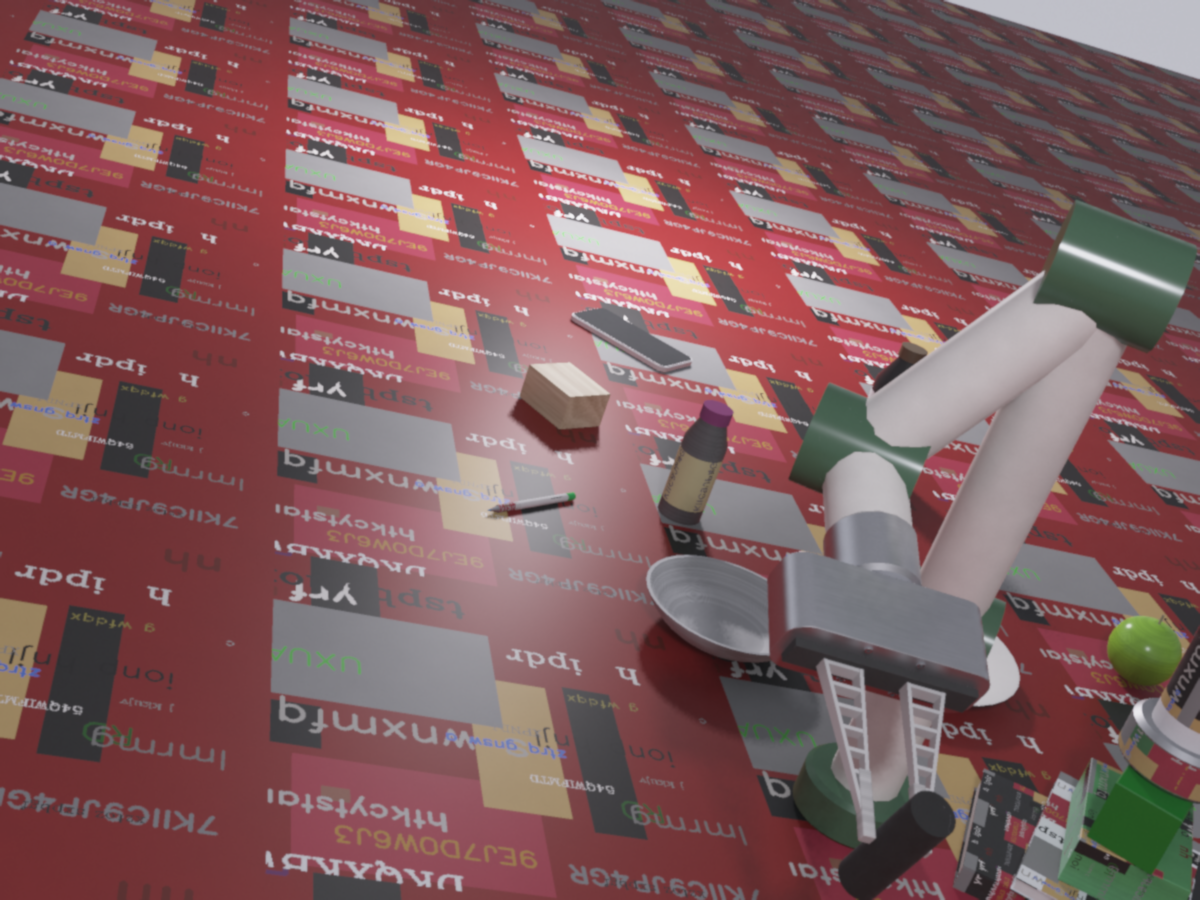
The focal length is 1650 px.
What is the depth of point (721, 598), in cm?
146.0
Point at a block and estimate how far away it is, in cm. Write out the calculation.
Position in the image: (564, 395)
Edges: (528, 368), (600, 423)
Size in pixels = √((600 - 528)² + (423 - 368)²) = 91 px
Physical size ≈ 9.4 cm
Depth = focal length × physical size / size in pixels = 1650 × 9.4 / 91 = 170.4 cm
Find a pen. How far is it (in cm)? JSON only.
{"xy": [533, 502], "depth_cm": 151.6}
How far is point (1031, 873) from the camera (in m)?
1.19
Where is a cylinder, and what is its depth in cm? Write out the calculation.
Position in the image: (897, 845)
Edges: (879, 827), (913, 865)
Size in pixels = √((913 - 879)² + (865 - 827)²) = 51 px
Physical size ≈ 2.5 cm
Depth = focal length × physical size / size in pixels = 1650 × 2.5 / 51 = 80.9 cm
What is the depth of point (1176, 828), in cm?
114.2
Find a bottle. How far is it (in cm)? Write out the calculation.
Position in the image: (697, 465)
Edges: (676, 521), (720, 402)
Size in pixels = √((720 - 676)² + (521 - 402)²) = 127 px
Physical size ≈ 12.4 cm
Depth = focal length × physical size / size in pixels = 1650 × 12.4 / 127 = 161.1 cm
